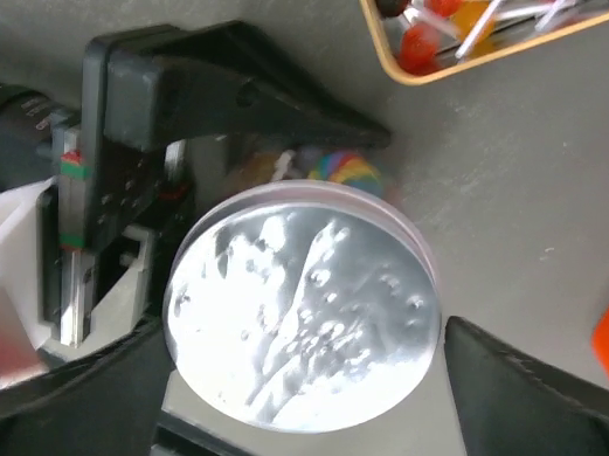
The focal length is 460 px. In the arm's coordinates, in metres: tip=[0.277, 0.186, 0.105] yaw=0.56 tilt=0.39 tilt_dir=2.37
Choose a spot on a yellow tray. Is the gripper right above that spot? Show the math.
Yellow tray: pixel (399, 75)
Where the gripper would land: (308, 325)
Gap right in the image ≈ 0.024 m
Gap up in the image ≈ 0.072 m
Image right, in the arm's axes = (cos(yaw), sin(yaw)) = (cos(0.56), sin(0.56)) = (0.847, 0.531)
Image up, in the arm's axes = (-sin(yaw), cos(yaw)) = (-0.531, 0.847)
Move = gap right × image right + gap up × image up = 0.024 × (0.847, 0.531) + 0.072 × (-0.531, 0.847) = (-0.018, 0.074) m
Goal = tip + move = (0.277, 0.186) + (-0.018, 0.074) = (0.259, 0.260) m
Length of the move = √((-0.018)² + 0.074²) = 0.076 m
Lined up (within 0.02 m)? 0.076 ≥ 0.02, so no
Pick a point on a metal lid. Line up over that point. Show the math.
Metal lid: pixel (303, 318)
Where the gripper would land: (308, 325)
Gap right in the image ≈ -0.001 m
Gap up in the image ≈ 0.011 m
Image right, in the arm's axes = (cos(yaw), sin(yaw)) = (cos(0.56), sin(0.56)) = (0.847, 0.531)
Image up, in the arm's axes = (-sin(yaw), cos(yaw)) = (-0.531, 0.847)
Move = gap right × image right + gap up × image up = -0.001 × (0.847, 0.531) + 0.011 × (-0.531, 0.847) = (-0.007, 0.009) m
Goal = tip + move = (0.277, 0.186) + (-0.007, 0.009) = (0.270, 0.195) m
Length of the move = √((-0.007)² + 0.009²) = 0.011 m
Lined up before the move (within 0.02 m)? 0.011 < 0.02, so yes
